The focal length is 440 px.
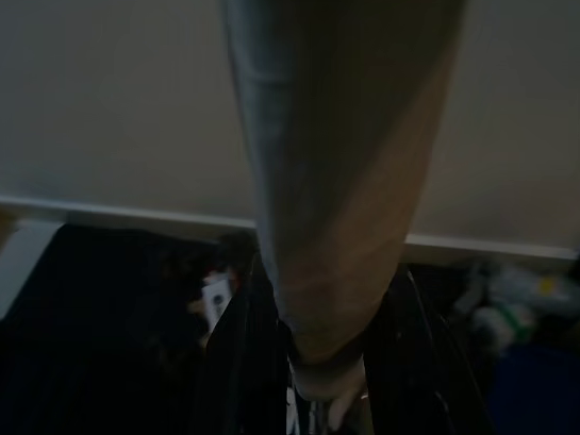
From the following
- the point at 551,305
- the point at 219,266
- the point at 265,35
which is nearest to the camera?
the point at 265,35

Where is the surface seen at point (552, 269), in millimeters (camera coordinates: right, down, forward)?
(552, 110, 893)

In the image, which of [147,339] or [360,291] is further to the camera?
[147,339]

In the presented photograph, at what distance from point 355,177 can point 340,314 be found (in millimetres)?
26

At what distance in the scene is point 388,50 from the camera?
0.215ft

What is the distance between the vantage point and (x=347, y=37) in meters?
0.063

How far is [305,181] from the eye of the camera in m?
0.081

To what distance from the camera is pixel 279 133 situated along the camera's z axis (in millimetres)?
75

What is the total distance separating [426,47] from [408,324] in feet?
0.146

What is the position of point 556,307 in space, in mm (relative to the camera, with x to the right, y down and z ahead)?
(527, 179, 843)

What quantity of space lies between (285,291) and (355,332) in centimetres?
1.7

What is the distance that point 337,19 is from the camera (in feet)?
0.201

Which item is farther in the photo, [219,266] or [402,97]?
[219,266]

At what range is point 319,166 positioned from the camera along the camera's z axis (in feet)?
0.258

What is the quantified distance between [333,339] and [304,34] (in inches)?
2.00

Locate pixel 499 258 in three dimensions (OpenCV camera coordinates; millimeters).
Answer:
(450, 89, 917)

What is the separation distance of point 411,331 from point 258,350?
2.5 centimetres

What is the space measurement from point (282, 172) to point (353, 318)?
29 millimetres

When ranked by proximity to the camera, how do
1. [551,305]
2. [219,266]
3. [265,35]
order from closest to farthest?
[265,35] < [551,305] < [219,266]

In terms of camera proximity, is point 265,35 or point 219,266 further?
point 219,266

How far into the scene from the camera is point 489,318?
2.752 ft

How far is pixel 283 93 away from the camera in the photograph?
0.227 ft

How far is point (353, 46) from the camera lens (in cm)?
6.4
